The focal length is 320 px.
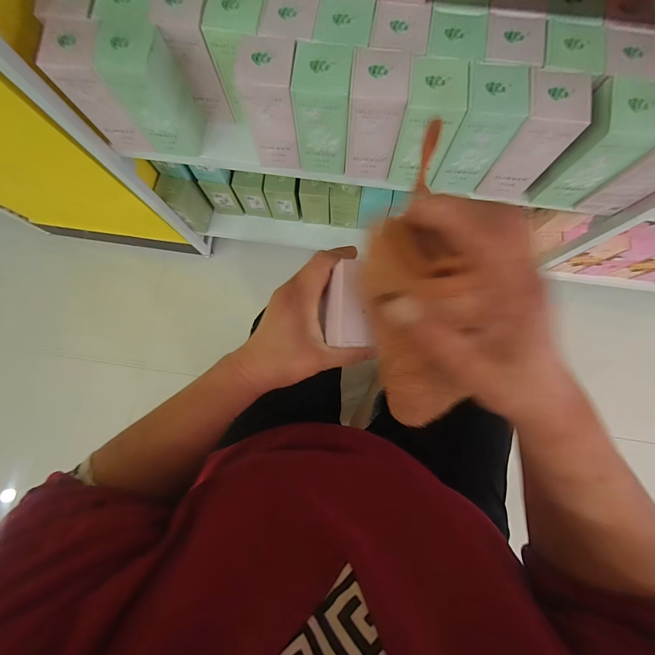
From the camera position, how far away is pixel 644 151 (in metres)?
0.352

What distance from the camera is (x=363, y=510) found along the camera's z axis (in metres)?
0.237

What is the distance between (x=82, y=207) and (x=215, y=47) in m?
0.935

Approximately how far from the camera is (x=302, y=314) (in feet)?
0.816

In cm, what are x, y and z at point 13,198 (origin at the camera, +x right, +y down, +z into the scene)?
(-84.0, -34.6, 86.2)

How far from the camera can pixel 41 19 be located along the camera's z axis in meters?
0.367

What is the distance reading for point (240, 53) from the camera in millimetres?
350

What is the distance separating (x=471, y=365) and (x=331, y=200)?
0.583 meters

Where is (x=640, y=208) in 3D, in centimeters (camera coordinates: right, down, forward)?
(43.4, -16.5, 44.6)

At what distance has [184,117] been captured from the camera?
1.457ft

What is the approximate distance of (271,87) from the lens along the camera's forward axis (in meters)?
0.352

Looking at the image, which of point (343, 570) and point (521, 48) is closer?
point (343, 570)

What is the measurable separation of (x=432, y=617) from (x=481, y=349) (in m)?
0.148

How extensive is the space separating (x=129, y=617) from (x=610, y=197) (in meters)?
0.637

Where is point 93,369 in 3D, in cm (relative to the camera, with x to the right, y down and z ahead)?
(-80.7, 14.5, 111.1)

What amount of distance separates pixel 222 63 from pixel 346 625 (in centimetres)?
54.6

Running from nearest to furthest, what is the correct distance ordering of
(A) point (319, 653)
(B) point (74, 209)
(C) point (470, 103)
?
(A) point (319, 653) → (C) point (470, 103) → (B) point (74, 209)

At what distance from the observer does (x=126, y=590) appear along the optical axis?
16.4cm

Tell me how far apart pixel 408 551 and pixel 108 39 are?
1.863ft

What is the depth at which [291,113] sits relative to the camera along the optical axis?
38.3 centimetres

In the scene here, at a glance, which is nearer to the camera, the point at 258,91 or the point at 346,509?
the point at 346,509

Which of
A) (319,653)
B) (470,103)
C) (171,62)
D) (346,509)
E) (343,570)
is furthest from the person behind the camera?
(171,62)

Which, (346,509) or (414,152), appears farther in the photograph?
(414,152)
